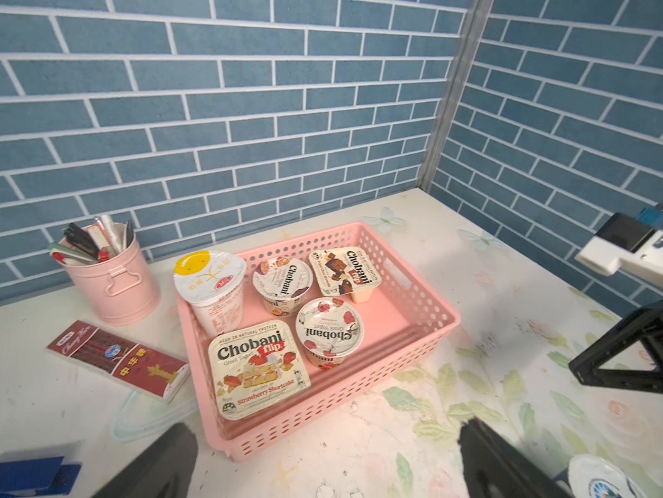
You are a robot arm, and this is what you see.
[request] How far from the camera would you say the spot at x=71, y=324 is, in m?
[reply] 0.408 m.
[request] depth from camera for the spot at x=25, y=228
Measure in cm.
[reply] 41.9 cm.
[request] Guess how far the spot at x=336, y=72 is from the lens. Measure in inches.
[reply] 21.9 in.
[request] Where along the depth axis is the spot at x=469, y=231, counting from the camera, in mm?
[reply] 714 mm.
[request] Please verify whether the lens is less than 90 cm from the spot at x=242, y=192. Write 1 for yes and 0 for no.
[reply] 1
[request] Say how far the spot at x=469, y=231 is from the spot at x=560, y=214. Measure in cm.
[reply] 18.0 cm.
